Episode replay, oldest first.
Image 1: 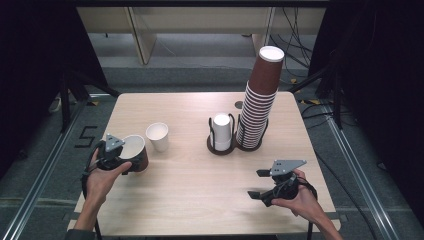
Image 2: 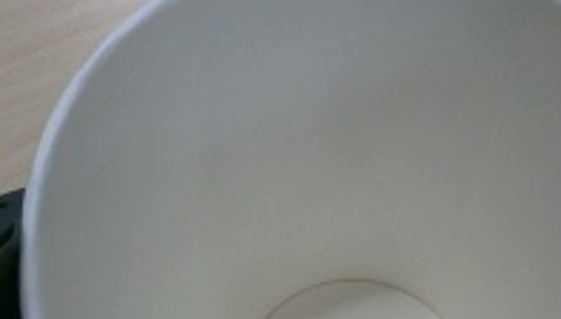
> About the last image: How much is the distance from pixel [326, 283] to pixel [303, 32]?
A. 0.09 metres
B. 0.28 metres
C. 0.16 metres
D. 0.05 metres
A
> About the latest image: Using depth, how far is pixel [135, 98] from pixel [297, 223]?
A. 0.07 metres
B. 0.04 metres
A
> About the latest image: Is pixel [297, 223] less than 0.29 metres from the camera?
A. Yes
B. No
A
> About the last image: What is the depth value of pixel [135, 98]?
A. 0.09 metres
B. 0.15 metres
A
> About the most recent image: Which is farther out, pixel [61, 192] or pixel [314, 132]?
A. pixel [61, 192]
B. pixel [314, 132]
B
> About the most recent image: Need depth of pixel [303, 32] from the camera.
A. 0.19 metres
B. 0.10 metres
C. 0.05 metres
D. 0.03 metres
B
